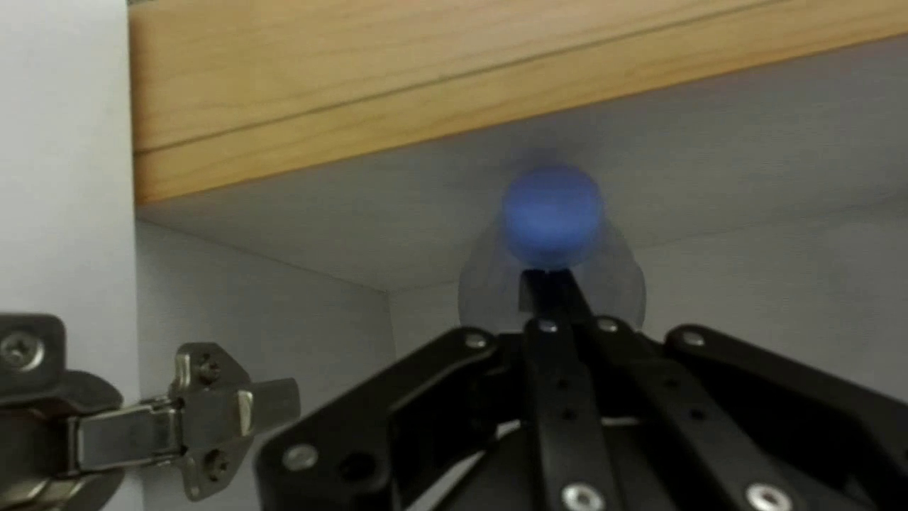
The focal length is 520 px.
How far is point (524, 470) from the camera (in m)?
0.084
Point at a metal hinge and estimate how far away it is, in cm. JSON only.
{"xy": [83, 438], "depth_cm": 12.5}
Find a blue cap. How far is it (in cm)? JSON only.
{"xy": [553, 204], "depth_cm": 16.6}
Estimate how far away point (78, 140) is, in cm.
14.0
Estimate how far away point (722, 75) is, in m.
0.136
